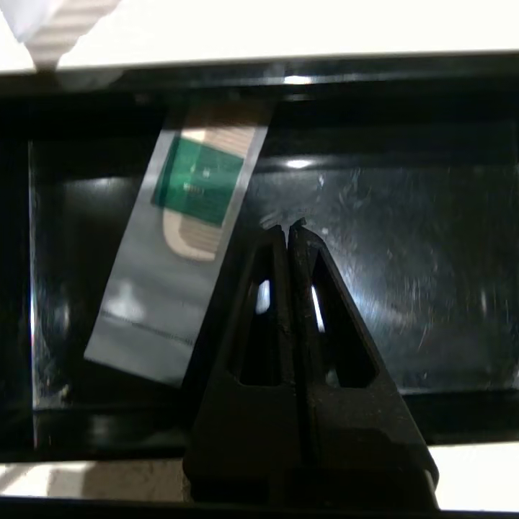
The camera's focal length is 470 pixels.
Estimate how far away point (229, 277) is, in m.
0.187
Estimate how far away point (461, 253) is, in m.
0.188
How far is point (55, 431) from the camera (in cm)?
17.5
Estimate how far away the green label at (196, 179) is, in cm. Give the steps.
True span ≈ 2.9 cm
Edge pixels: (163, 168), (233, 193)
Span in pixels = √((233 − 163)² + (193 − 168)²) = 74 px
Distance = focal length × true span / span in pixels = 470 × 2.9 / 74 = 18.4 cm
